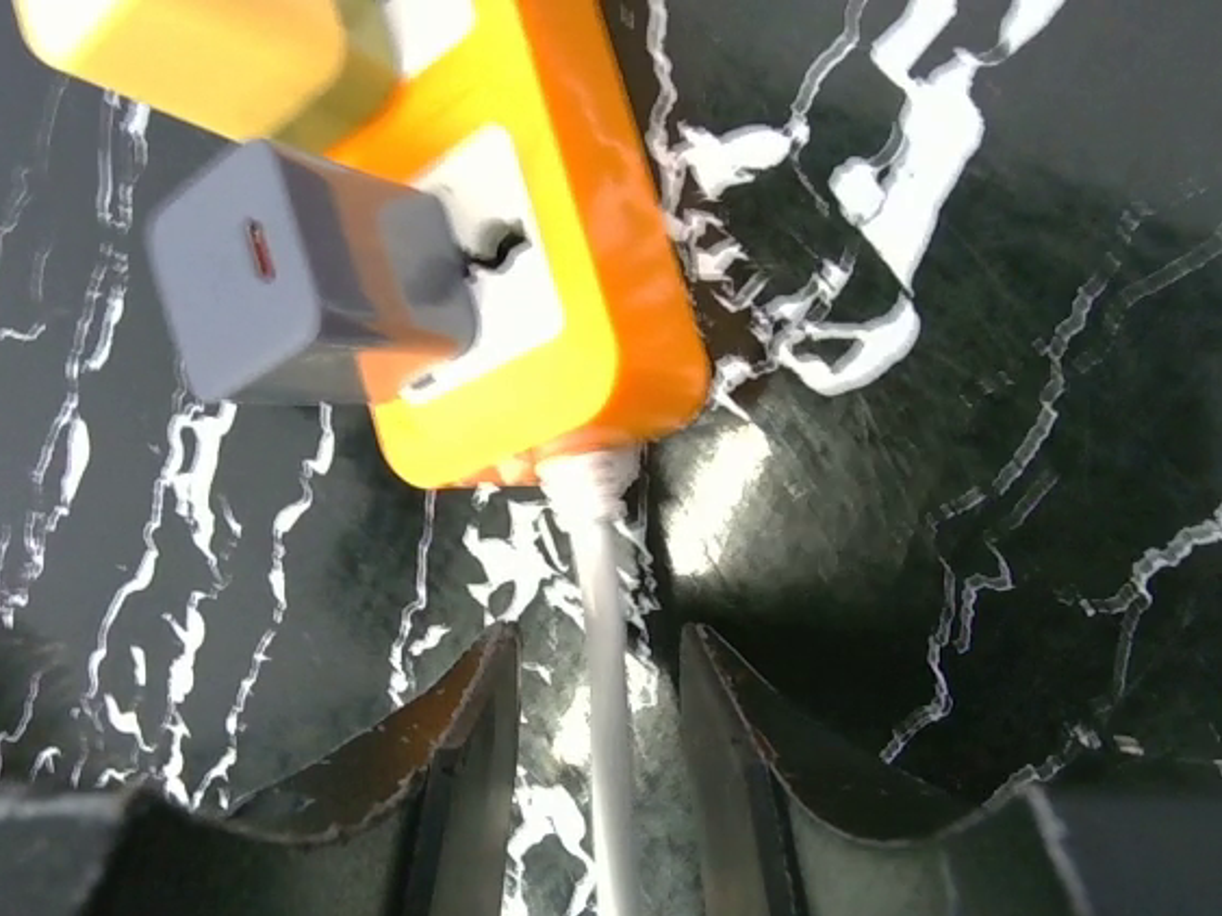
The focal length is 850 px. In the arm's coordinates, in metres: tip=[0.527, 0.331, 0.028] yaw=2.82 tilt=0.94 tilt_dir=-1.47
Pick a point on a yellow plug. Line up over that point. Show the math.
Yellow plug: at (300, 70)
Spot straight below the gripper: (599, 640)
Offset right in the image ≈ -0.024 m
Offset up in the image ≈ 0.087 m
Image right, in the arm's axes = (cos(yaw), sin(yaw)) = (cos(2.82), sin(2.82)) = (-0.949, 0.316)
Image up, in the arm's axes = (-sin(yaw), cos(yaw)) = (-0.316, -0.949)
Move = offset right * image right + offset up * image up = -0.024 * (-0.949, 0.316) + 0.087 * (-0.316, -0.949) = (-0.005, -0.090) m
New position = tip + move = (0.527, 0.331) + (-0.005, -0.090) = (0.522, 0.241) m
Distance to move = sqrt((-0.005)^2 + (-0.090)^2) = 0.090 m
Lined up to begin with (within 0.02 m)? 0.090 >= 0.02, so no
